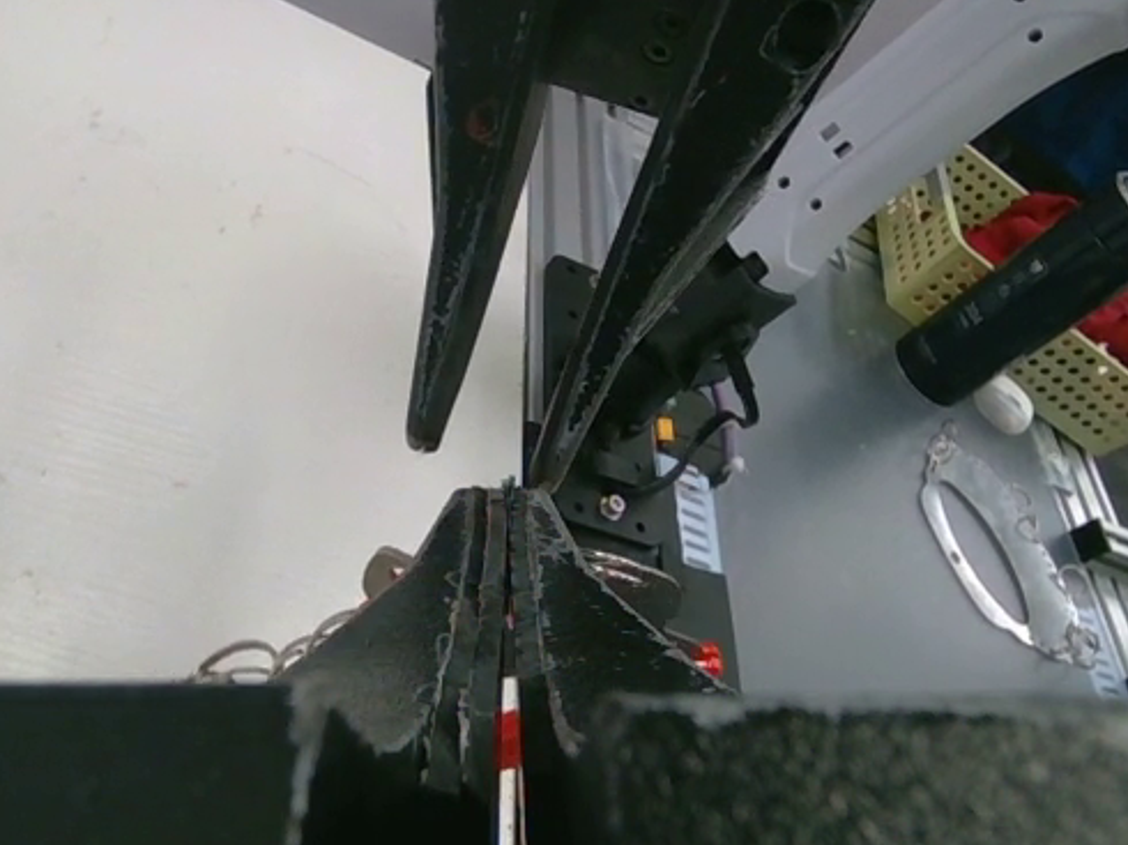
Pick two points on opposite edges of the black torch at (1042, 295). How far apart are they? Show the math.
True size ≈ 6.6 cm
Edge pixels: (1013, 256), (1067, 328)
Size in pixels = √((1067 - 1013)² + (328 - 256)²) = 90 px
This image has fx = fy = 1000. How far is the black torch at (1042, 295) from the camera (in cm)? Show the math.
Distance from the camera = focal length · true size / size in pixels = 1000 · 6.6 / 90 = 73.3 cm
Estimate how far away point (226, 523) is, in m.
0.44
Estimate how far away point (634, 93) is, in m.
0.15
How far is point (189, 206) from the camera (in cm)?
52.5
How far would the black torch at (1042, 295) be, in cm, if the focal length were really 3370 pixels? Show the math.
Distance from the camera = focal length · true size / size in pixels = 3370 · 6.6 / 90 = 247.1 cm
